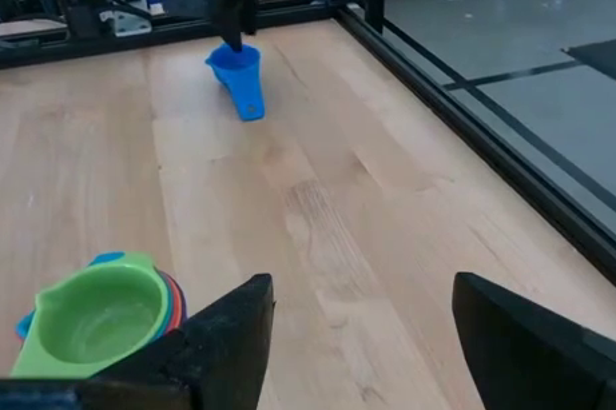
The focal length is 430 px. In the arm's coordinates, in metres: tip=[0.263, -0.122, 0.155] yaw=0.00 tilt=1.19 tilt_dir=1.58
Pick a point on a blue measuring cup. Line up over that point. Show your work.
Blue measuring cup: at (237, 76)
Where the gripper would land: below the picture
Gap right in the picture ≈ -0.109 m
Gap up in the picture ≈ 0.401 m
Picture right, in the arm's axes = (cos(yaw), sin(yaw)) = (cos(0.00), sin(0.00)) = (1.000, 0.000)
Picture up, in the arm's axes = (-sin(yaw), cos(yaw)) = (0.000, 1.000)
Move = gap right × picture right + gap up × picture up = -0.109 × (1.000, 0.000) + 0.401 × (0.000, 1.000) = (-0.109, 0.401) m
Goal = tip + move = (0.263, -0.122) + (-0.109, 0.401) = (0.154, 0.279) m
Distance to move = √((-0.109)² + 0.401²) = 0.416 m
Lined up before the move (within 0.02 m)? 0.416 ≥ 0.02, so no
